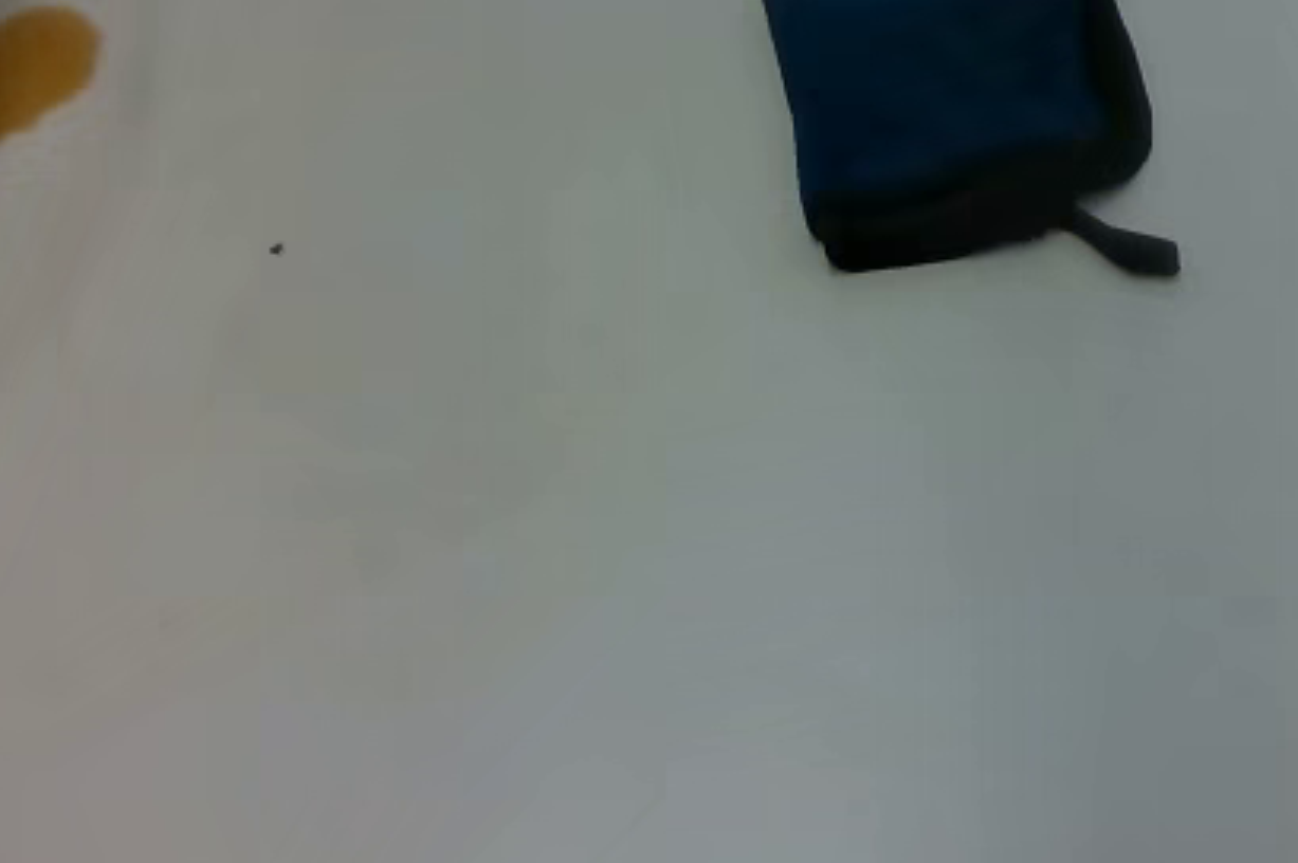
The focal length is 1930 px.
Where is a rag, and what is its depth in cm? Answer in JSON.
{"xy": [950, 93], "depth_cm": 58.5}
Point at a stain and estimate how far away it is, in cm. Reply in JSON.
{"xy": [20, 68], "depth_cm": 62.6}
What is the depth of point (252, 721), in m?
0.504
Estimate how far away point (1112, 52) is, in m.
0.586
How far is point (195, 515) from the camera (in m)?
0.537
